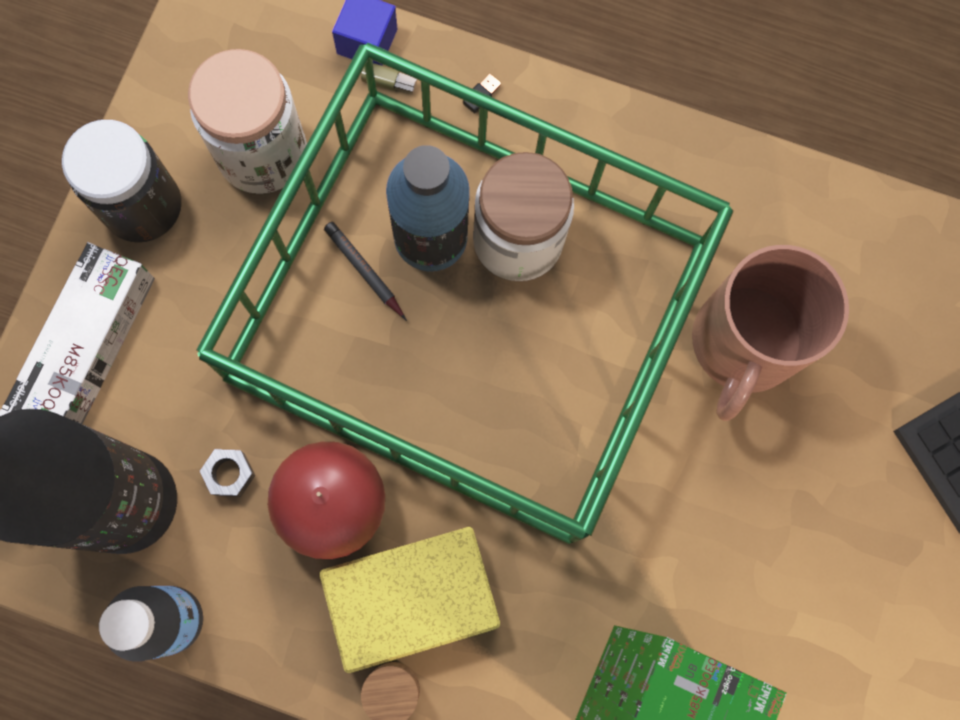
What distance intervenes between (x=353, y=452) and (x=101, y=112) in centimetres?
125.1

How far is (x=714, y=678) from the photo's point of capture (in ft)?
1.899

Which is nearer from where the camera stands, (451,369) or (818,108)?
(451,369)

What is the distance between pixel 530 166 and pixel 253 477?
0.989 ft

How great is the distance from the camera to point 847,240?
0.841 m

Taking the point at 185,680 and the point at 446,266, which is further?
the point at 185,680

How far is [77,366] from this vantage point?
76.6 centimetres

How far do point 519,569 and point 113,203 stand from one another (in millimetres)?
387

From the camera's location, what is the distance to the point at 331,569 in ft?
2.447

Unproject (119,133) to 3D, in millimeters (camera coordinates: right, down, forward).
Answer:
(-249, -156, 742)

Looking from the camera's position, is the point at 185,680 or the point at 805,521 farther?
the point at 185,680

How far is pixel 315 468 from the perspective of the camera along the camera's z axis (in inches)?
28.41

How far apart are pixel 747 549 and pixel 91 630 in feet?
1.564

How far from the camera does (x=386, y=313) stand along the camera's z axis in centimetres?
81.9

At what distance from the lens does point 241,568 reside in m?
0.777

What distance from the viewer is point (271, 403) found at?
2.607 ft

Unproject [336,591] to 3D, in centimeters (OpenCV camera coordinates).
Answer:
(-9.9, 16.0, 74.3)
